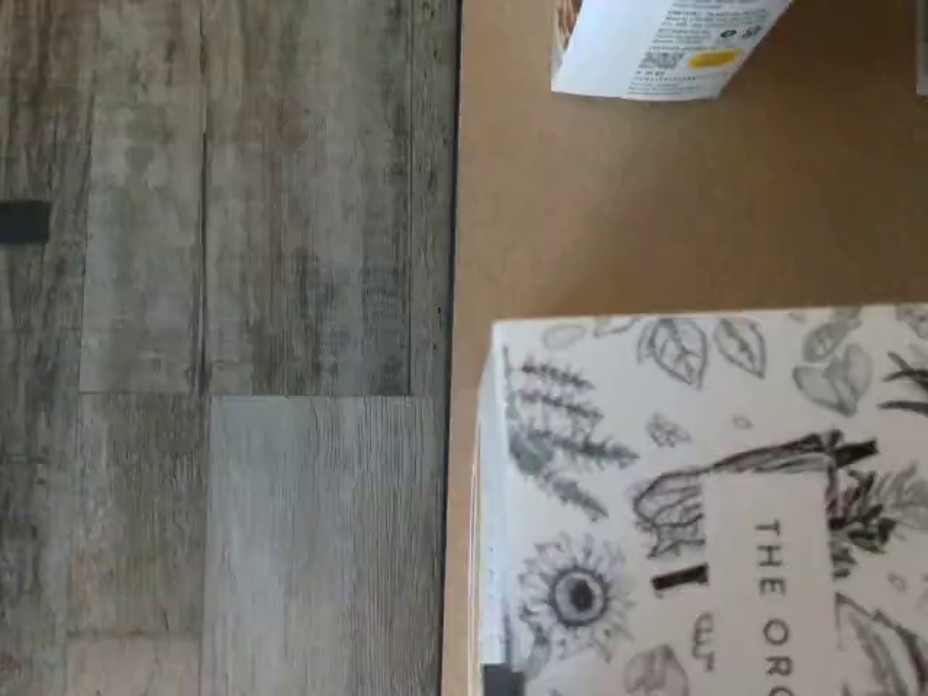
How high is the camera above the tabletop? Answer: Roughly 11.6 inches
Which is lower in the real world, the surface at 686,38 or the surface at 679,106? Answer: The surface at 679,106
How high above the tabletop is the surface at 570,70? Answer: Roughly 0.8 inches
